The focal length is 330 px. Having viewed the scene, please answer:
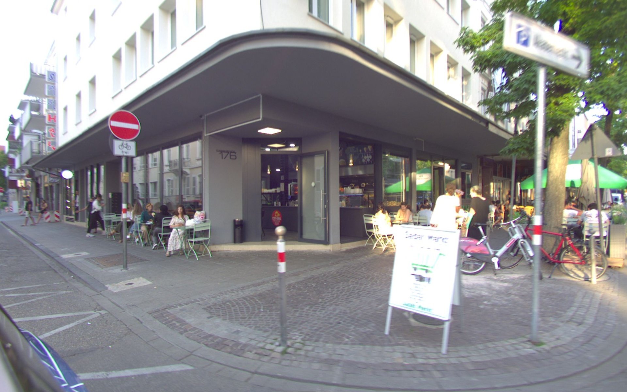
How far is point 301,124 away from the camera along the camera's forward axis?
294 inches

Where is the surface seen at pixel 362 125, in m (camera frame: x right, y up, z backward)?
(1.51, 1.90, -9.19)

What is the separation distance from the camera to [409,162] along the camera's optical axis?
11.3 m

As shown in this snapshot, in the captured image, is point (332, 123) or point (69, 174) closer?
point (332, 123)

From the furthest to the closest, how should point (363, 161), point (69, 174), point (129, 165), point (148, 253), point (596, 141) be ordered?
point (69, 174)
point (129, 165)
point (363, 161)
point (148, 253)
point (596, 141)

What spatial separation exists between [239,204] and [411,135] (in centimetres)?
627

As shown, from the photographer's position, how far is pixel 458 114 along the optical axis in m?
8.55

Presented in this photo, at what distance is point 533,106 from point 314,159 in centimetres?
486

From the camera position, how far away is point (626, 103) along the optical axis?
21.2 feet

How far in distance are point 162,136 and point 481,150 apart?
13.1m

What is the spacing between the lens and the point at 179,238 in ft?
26.3

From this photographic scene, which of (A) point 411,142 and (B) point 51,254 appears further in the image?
(A) point 411,142

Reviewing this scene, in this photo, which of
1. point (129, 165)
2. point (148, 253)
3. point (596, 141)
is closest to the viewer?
point (596, 141)

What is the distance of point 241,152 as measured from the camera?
8.87 metres

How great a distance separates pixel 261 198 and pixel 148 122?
148 inches

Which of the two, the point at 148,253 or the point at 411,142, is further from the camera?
the point at 411,142

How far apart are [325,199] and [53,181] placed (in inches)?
896

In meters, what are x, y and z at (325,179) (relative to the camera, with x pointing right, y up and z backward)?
(0.42, 0.38, -8.27)

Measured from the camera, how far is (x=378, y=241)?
29.1 ft

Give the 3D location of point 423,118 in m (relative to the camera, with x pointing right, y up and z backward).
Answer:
(3.15, 2.03, -8.93)

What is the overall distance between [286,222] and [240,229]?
354cm

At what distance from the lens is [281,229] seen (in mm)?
12356

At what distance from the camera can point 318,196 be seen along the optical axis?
8.56 m
